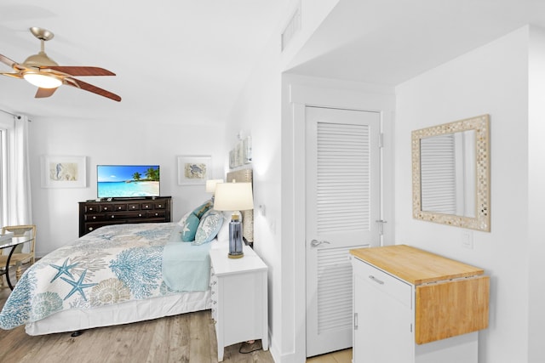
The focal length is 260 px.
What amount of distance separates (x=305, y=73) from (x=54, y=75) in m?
1.91

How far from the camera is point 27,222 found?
4.50 meters

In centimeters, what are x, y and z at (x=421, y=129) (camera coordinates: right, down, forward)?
(114, -40, 202)

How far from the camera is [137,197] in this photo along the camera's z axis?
507 cm

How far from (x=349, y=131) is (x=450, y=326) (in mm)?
1456

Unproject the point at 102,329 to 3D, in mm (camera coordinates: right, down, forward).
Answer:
(-1644, 1434, 2551)

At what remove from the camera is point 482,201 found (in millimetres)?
1565

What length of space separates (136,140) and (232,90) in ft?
9.41

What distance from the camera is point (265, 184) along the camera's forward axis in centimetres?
239

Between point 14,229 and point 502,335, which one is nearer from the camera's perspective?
point 502,335

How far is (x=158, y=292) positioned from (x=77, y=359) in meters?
0.74

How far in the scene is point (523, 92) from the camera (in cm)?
137

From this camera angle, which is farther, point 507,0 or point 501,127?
point 501,127

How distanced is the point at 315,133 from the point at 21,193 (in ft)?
16.8

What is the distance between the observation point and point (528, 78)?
135 centimetres

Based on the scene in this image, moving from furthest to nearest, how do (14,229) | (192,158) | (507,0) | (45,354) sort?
1. (192,158)
2. (14,229)
3. (45,354)
4. (507,0)

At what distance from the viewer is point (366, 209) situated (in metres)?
2.26

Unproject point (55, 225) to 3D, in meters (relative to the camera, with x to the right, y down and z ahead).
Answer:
(-4.09, 0.84, 4.97)

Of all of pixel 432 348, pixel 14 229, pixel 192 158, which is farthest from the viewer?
pixel 192 158

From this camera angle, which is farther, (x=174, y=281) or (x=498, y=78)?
(x=174, y=281)

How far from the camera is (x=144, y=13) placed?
6.13 ft

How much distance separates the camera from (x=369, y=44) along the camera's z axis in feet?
5.22

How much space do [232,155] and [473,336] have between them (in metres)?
3.47
